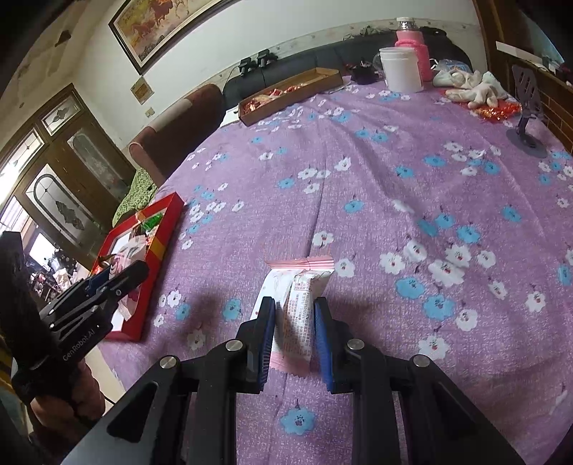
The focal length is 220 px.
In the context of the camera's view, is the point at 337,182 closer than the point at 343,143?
Yes

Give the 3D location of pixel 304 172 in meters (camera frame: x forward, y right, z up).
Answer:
(0.281, 0.015, 0.097)

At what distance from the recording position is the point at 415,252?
0.482 feet

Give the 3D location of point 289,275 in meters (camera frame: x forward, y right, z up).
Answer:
(0.128, -0.002, -0.017)

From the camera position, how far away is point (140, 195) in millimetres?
1848

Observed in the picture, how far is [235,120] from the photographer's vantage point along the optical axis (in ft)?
1.946

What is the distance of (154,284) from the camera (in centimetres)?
25.9

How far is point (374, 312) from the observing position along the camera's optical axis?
14.5 cm

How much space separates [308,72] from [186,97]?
51.59 inches

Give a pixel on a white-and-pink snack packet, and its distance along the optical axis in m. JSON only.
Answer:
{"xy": [297, 297], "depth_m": 0.116}

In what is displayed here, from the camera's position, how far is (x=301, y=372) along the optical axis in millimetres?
108

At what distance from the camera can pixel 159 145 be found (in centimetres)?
115.9

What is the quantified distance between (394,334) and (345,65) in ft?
4.982

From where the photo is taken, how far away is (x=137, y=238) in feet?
0.548

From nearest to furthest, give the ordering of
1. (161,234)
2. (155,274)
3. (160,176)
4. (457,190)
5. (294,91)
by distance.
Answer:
1. (457,190)
2. (155,274)
3. (161,234)
4. (294,91)
5. (160,176)

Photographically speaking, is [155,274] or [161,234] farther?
[161,234]

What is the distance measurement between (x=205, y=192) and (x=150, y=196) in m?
1.710

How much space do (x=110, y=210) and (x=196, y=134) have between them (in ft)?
6.968
